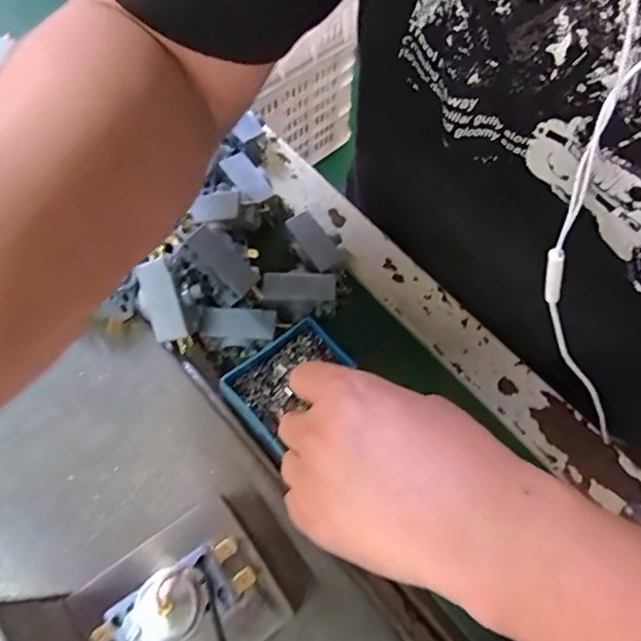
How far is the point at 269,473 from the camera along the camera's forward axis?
0.30 m

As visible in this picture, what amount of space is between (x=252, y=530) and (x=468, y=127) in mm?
228

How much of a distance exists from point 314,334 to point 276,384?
0.04 m

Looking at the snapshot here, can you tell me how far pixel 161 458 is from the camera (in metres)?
0.29

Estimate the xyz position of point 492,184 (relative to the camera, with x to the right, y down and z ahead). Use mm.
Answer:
(112, -88, 353)

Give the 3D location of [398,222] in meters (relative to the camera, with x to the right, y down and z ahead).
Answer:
(0.055, -0.068, 0.380)

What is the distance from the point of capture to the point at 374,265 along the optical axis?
1.226 feet

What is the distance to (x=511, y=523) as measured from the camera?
0.19m

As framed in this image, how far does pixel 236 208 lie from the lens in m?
0.35

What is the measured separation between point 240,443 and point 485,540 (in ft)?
0.51

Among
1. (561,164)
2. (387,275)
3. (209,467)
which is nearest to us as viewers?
(561,164)

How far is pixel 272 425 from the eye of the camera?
320mm

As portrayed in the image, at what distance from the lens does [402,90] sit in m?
0.34

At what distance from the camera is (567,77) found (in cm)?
22.1

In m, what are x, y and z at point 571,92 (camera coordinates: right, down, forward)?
(0.103, -0.094, 0.224)

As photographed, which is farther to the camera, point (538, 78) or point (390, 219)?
point (390, 219)

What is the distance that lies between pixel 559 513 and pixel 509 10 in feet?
0.62

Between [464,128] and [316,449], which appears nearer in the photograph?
[316,449]

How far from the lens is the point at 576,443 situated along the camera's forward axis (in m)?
0.32

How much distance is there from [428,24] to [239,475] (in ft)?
0.80

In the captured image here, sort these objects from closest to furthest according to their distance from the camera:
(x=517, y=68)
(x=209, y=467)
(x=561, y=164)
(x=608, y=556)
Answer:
(x=608, y=556)
(x=517, y=68)
(x=561, y=164)
(x=209, y=467)

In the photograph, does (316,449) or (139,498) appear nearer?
(316,449)

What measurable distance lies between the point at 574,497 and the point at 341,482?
0.283 ft
